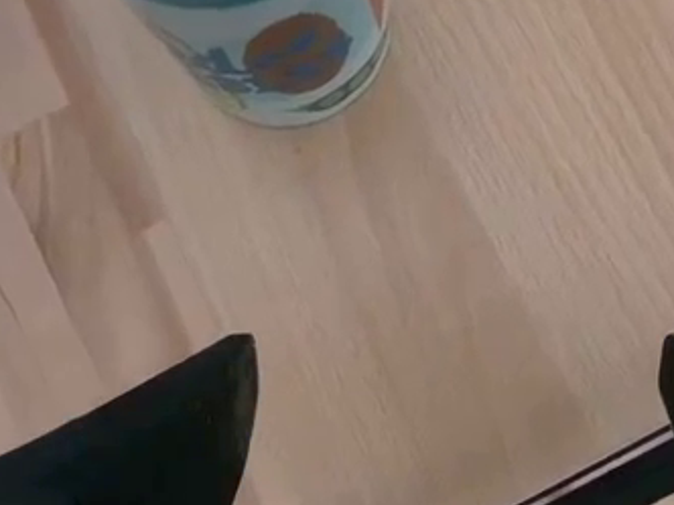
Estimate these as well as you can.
Operator: Depth of the point at 654,280 from the viewer? In centimeters, please.
Robot: 31.8 cm.
Operator: Report the point-to-point distance between the point at 608,169 and the point at 90,392. In centimeters, please.
Robot: 28.5 cm.
Operator: Give me the range from the camera to the point at 608,169. In centimeters, please.
Robot: 32.6 cm.
